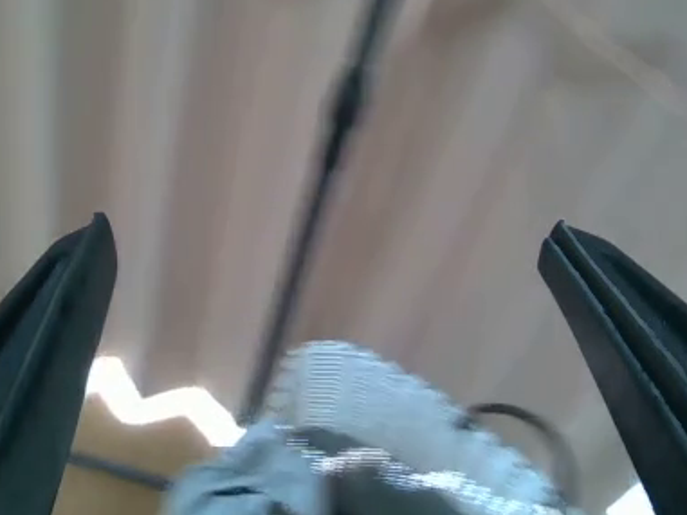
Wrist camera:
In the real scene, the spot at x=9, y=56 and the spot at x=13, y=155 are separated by 0.155 metres, point to point.
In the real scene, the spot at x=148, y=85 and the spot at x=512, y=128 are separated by 0.523 metres, point to point.
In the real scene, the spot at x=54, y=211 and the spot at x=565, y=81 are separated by 0.785 metres, point to point.
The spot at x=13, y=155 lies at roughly 0.841 metres from the camera.
